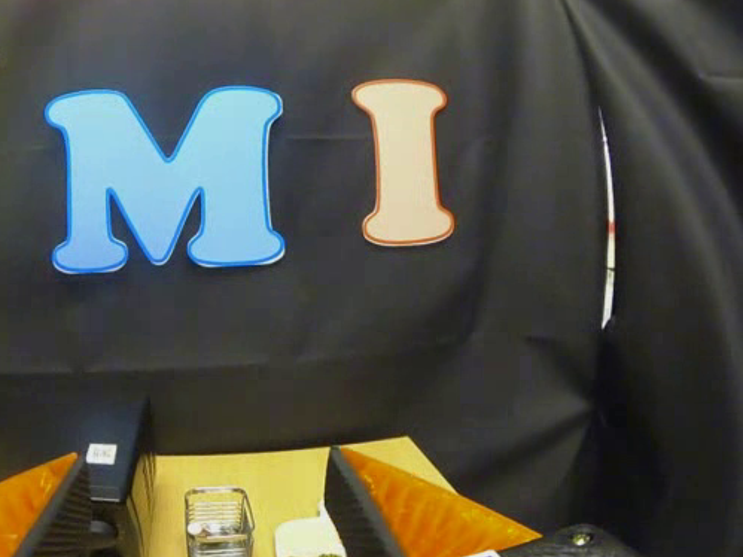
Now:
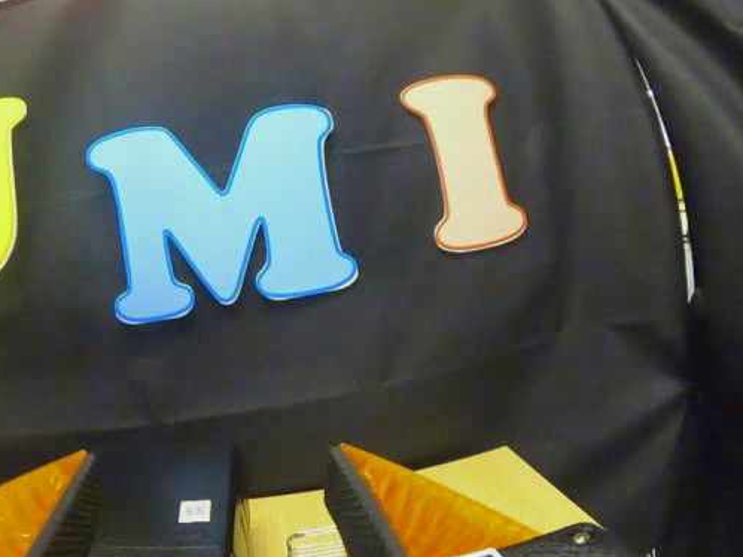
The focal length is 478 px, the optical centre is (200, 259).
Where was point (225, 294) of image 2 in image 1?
[157, 255]
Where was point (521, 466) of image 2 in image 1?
[422, 459]
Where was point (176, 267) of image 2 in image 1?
[115, 224]
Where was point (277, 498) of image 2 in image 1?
[186, 457]
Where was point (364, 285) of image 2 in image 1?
[288, 263]
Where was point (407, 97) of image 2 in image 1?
[358, 94]
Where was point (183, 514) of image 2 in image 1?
[90, 455]
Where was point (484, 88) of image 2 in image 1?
[435, 96]
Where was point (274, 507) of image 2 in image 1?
[181, 465]
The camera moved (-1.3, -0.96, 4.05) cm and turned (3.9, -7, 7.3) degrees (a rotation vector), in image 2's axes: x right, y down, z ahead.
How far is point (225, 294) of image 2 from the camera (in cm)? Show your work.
In image 1: (157, 255)
Lens distortion: small
Corrected for the turn = (157, 255) rotated by (-3.9, 7, -7.3) degrees = (217, 289)
Disparity in x = 217 - 225 = -8 px, too small to triangulate
Depth ≈ 63.8 cm
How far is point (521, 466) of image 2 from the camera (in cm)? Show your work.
In image 1: (422, 459)
Lens distortion: too large to triangulate
Depth ≈ 53.3 cm
